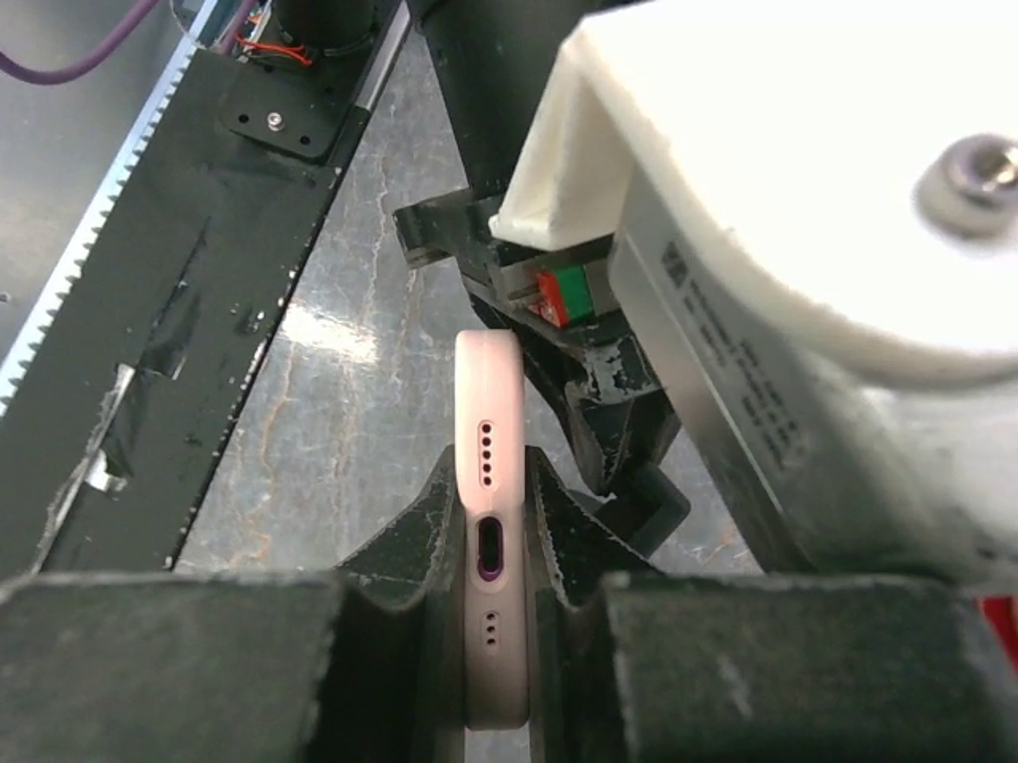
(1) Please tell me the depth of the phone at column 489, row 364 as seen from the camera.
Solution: The depth is 0.107 m.
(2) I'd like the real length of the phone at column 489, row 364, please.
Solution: I'd put the phone at column 489, row 364 at 0.067 m.
